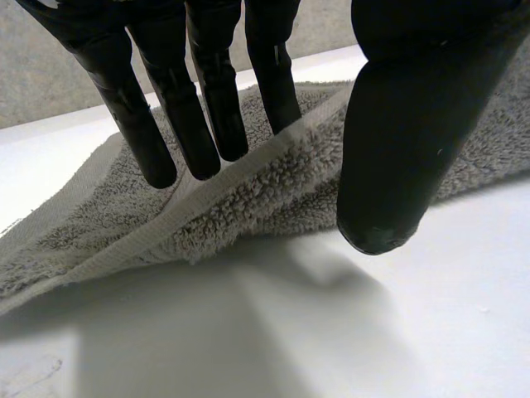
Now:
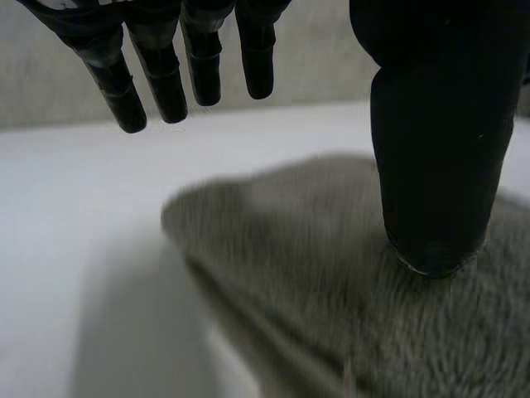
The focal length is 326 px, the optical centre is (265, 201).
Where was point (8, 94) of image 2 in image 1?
[63, 76]
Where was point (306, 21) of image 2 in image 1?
out of view
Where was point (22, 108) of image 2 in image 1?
[76, 88]
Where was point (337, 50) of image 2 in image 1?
out of view
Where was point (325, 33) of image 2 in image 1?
out of view
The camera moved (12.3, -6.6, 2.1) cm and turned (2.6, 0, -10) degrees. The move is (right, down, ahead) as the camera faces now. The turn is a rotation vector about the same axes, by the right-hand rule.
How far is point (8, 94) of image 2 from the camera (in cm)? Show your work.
In image 1: (63, 76)
Lens distortion: small
Without the rotation = (63, 76) rotated by (-2.6, 0, 10) degrees = (90, 60)
Shift in x = 90 - 8 = 82 px
Pixels from centre = 90 - 265 = -175 px
Depth = (focal length · move right - pixels from centre · move ahead) / shift = (326 · 12.3 - (-175) · 2.1) / 82 = (4009.8 - (-367.5)) / 82 = 4377.3 / 82 = 53.4 cm
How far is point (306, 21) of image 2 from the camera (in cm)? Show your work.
In image 1: out of view, so can't triangulate
Depth by eye ≈ 67.2 cm
